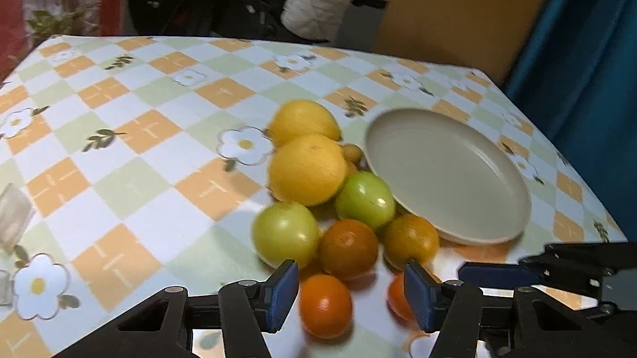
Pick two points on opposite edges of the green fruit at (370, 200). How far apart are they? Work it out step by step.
True size ≈ 4.4 cm
Edges: (341, 190), (394, 209)
Apparent size = √((394 - 341)² + (209 - 190)²) = 56 px
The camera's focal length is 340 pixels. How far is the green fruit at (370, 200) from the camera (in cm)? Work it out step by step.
Distance = focal length × true size / apparent size = 340 × 4.4 / 56 = 26.7 cm
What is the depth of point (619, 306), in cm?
12.3
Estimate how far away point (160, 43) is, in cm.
41.2
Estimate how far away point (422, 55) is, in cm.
71.2
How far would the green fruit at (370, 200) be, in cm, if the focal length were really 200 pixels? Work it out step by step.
Distance = focal length × true size / apparent size = 200 × 4.4 / 56 = 15.7 cm
